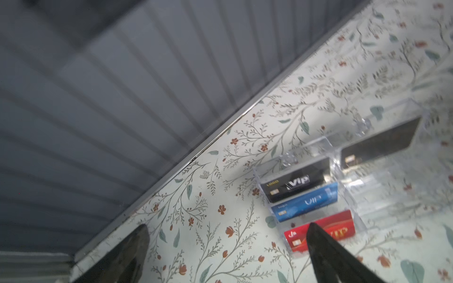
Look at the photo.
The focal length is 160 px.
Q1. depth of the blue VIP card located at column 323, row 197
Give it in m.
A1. 0.204 m

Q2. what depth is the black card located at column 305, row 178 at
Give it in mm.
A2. 201 mm

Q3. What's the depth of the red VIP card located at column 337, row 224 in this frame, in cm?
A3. 20.2 cm

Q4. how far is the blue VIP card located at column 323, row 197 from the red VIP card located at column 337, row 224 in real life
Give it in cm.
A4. 3.7 cm

